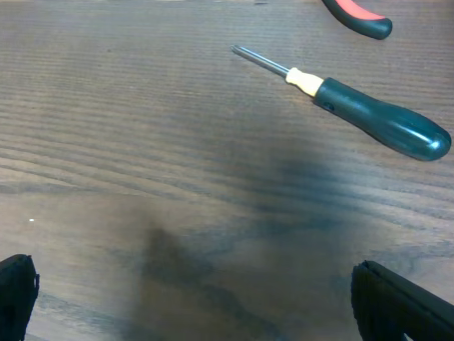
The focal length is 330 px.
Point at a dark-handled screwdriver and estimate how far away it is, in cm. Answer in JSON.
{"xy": [396, 125], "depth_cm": 18.0}
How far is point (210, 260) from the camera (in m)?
0.175
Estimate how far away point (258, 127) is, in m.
0.210
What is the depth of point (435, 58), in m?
0.216
